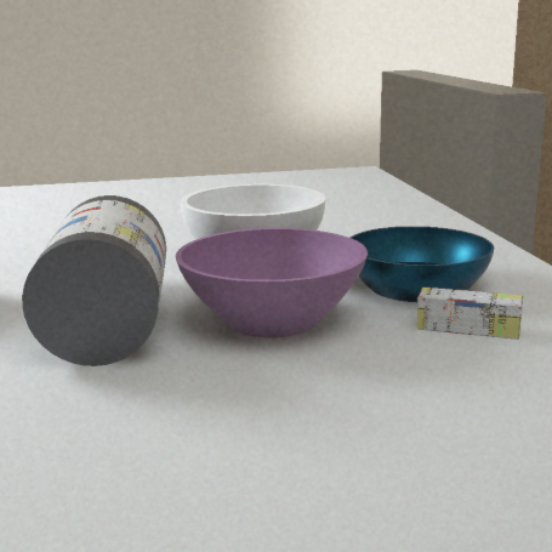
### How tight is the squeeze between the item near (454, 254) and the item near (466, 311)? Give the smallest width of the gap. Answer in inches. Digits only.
0.6

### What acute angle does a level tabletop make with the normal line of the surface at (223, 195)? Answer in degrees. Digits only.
7

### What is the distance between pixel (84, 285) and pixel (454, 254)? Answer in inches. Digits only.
10.7

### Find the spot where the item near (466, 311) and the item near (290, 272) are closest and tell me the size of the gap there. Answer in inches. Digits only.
1.4

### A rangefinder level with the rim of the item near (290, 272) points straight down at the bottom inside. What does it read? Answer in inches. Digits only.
1.6

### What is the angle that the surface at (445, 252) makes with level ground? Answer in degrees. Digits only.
58

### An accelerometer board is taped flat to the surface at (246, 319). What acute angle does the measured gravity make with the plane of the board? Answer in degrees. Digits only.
40

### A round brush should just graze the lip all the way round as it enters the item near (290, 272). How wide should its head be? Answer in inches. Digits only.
4.1

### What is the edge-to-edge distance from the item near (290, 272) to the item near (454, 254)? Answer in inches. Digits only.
0.6

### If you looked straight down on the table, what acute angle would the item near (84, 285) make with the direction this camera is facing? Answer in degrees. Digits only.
4

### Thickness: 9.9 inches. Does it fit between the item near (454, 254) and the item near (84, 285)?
no

